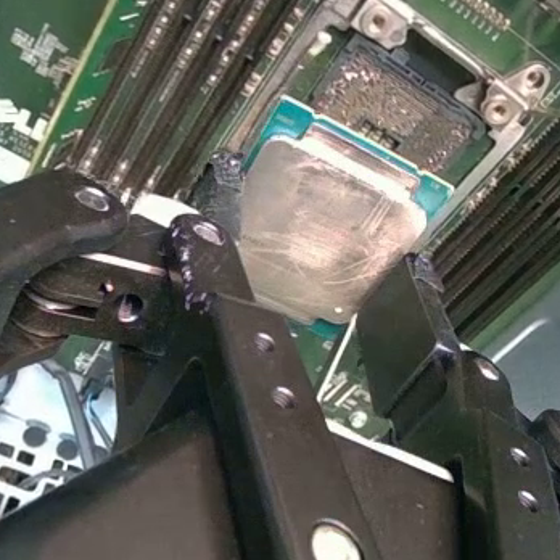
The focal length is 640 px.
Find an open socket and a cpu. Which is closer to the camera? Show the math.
Open socket: pixel (403, 94), depth ≈ 19.0 cm
Cpu: pixel (322, 216), depth ≈ 14.2 cm
Comparison: 14.2 < 19.0
Answer: cpu
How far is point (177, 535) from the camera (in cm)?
6.1
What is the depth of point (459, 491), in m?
0.089
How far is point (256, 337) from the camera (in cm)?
8.6
